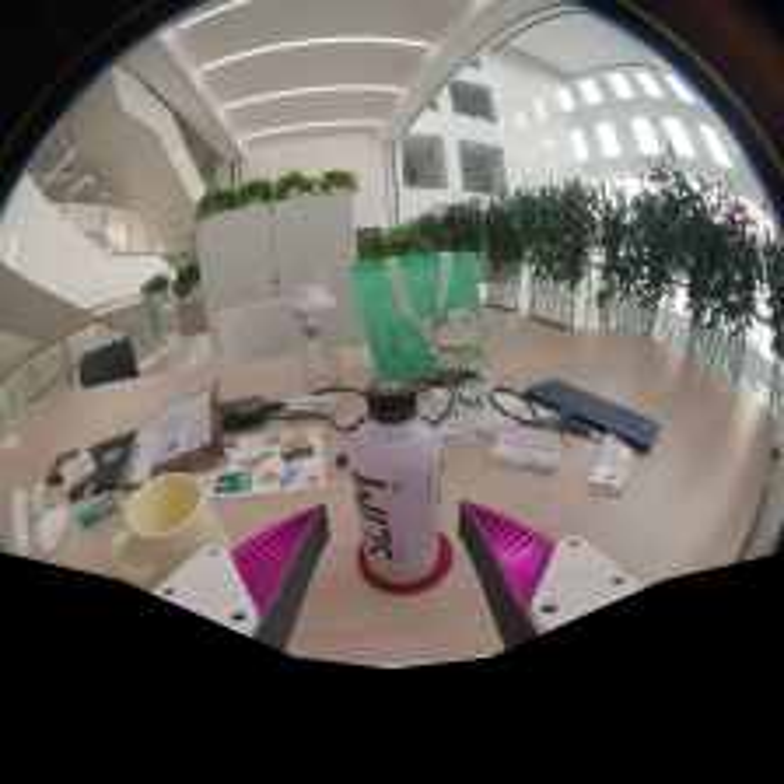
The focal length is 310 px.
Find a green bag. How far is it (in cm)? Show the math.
Position in the image: (421, 309)
Edge pixels: (363, 324), (482, 311)
Size in the image = √((482 - 363)² + (324 - 311)²) = 120 px
Actual size ≈ 24.1 cm
Depth = focal length · actual size / size in the image = 310 · 24.1 / 120 = 62.3 cm
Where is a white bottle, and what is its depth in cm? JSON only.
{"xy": [397, 502], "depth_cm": 18.2}
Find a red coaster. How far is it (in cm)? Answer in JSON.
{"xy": [400, 589], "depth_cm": 21.8}
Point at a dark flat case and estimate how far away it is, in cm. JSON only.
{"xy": [589, 411], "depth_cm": 45.0}
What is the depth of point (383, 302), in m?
0.59
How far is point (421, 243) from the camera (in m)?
2.91
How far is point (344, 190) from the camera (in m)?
2.54
